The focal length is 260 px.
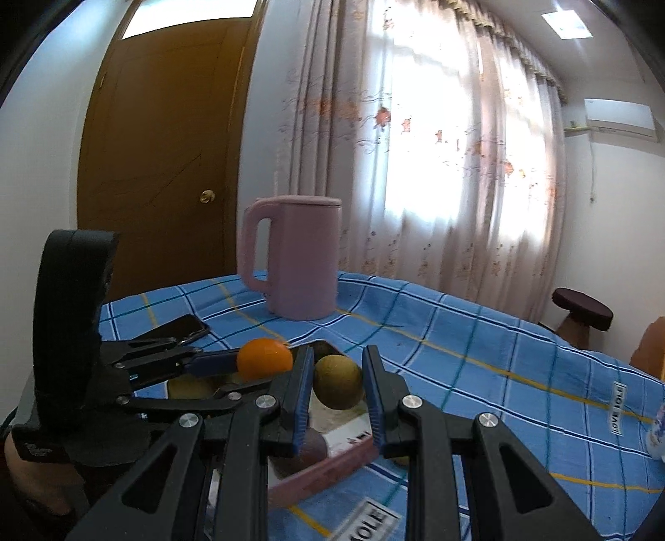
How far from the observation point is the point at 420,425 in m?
0.064

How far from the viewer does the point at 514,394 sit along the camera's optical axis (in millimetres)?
266

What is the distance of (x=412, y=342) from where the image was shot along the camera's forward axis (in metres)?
0.393

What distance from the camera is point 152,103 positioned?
2.071 ft

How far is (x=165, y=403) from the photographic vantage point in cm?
9.3

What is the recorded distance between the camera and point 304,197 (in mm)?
412

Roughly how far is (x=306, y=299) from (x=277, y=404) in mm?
373

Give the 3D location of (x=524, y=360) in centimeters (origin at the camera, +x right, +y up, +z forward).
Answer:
(29.2, -11.4, 30.2)

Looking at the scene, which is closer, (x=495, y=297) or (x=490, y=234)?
(x=490, y=234)

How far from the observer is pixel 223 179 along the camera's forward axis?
945 millimetres

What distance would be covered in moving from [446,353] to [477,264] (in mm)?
1220

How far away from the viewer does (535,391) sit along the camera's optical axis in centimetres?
26.2

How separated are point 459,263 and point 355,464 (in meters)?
1.353

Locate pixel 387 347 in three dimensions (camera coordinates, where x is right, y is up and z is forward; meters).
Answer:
(0.083, -0.095, 0.386)

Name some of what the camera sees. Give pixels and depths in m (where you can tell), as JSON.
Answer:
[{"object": "blue checked cloth", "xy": [478, 333], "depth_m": 0.364}, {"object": "white label", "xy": [618, 403]}]

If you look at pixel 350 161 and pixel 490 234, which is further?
pixel 490 234

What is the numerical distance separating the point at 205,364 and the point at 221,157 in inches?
40.69

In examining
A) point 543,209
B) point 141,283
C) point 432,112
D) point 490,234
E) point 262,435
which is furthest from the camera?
point 543,209
